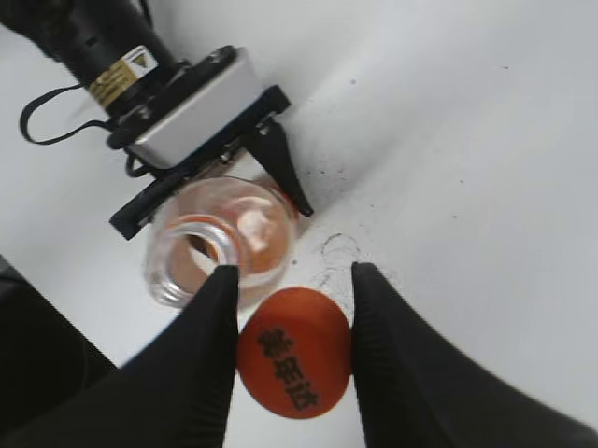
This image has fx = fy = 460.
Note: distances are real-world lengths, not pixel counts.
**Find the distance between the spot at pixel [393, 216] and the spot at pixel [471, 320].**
approx 0.103 meters

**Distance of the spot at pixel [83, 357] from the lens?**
That's 0.482 meters.

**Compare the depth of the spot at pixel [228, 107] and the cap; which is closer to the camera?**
The cap is nearer the lens.

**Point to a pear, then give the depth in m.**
This photo doesn't show any pear.

